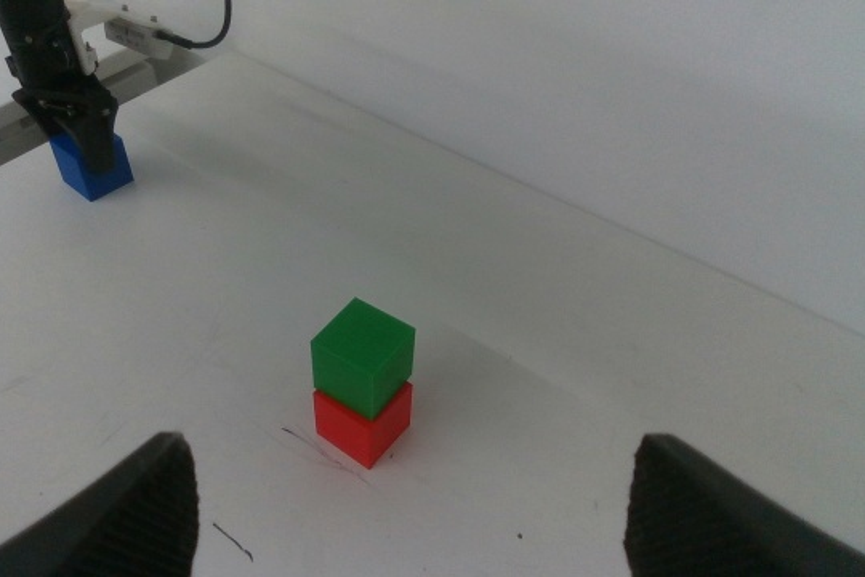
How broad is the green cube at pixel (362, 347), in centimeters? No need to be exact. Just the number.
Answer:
7
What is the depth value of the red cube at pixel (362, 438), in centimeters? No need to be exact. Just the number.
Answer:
49
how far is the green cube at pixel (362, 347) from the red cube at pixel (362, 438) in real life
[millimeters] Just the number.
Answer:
76
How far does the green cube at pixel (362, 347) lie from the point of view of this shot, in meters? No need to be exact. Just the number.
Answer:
0.45
